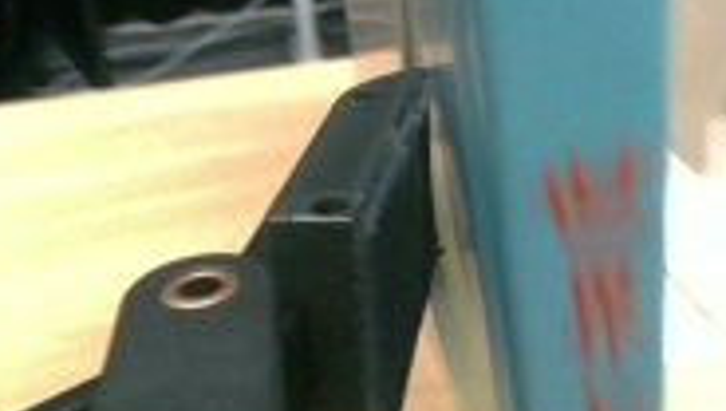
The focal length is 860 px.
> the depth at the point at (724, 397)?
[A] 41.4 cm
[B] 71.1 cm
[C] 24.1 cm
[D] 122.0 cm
[C] 24.1 cm
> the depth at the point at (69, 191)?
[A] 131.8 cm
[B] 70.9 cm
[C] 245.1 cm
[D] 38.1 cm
[D] 38.1 cm
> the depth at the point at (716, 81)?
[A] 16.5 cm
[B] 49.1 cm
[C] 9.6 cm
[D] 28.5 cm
[D] 28.5 cm
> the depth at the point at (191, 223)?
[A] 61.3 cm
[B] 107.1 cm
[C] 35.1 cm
[C] 35.1 cm
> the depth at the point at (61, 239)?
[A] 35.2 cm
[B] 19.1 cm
[A] 35.2 cm
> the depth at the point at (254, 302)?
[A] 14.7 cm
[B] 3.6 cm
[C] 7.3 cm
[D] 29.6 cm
[C] 7.3 cm
